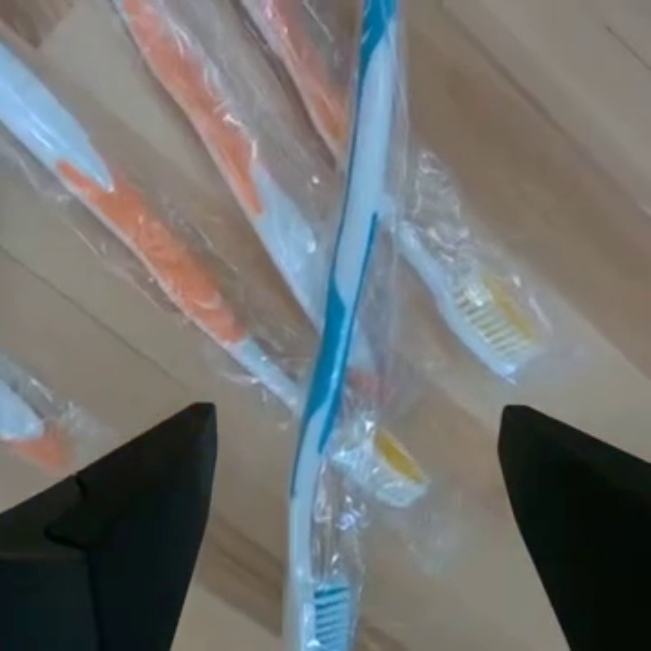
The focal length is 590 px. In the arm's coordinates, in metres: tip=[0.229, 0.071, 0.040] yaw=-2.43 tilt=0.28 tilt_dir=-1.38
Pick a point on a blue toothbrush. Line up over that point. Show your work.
Blue toothbrush: at (339, 326)
Going straight down, the gripper lands at: (328, 388)
Error right in the image ≈ 0.002 m
Error up in the image ≈ 0.015 m
Image right, in the arm's axes = (cos(yaw), sin(yaw)) = (cos(-2.43), sin(-2.43)) = (-0.757, -0.653)
Image up, in the arm's axes = (-sin(yaw), cos(yaw)) = (0.653, -0.757)
Move = error right · image right + error up · image up = 0.002 · (-0.757, -0.653) + 0.015 · (0.653, -0.757) = (0.008, -0.013) m
Target = tip + move = (0.229, 0.071) + (0.008, -0.013) = (0.237, 0.058) m
Length of the move = √(0.008² + (-0.013)²) = 0.015 m
Already lined up (within 0.02 m)? 0.015 < 0.02, so yes
